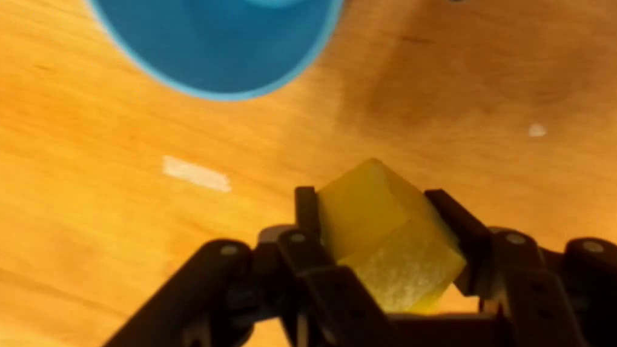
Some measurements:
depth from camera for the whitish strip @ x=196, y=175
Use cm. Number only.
26.8
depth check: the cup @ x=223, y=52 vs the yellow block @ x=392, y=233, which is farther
cup
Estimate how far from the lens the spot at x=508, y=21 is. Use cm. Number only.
19.2
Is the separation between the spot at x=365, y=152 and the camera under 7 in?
No
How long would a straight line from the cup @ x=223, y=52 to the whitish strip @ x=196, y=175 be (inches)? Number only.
4.4
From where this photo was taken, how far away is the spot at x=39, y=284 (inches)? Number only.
14.1
